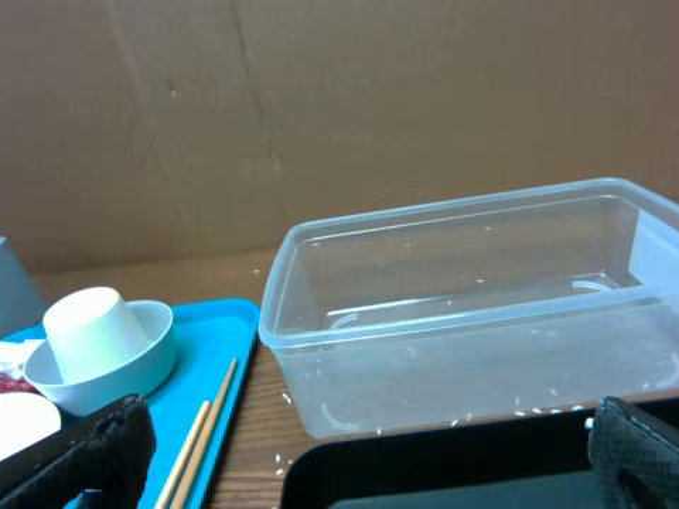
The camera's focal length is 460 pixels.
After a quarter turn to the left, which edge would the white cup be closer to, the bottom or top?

Bottom

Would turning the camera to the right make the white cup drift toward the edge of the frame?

Yes

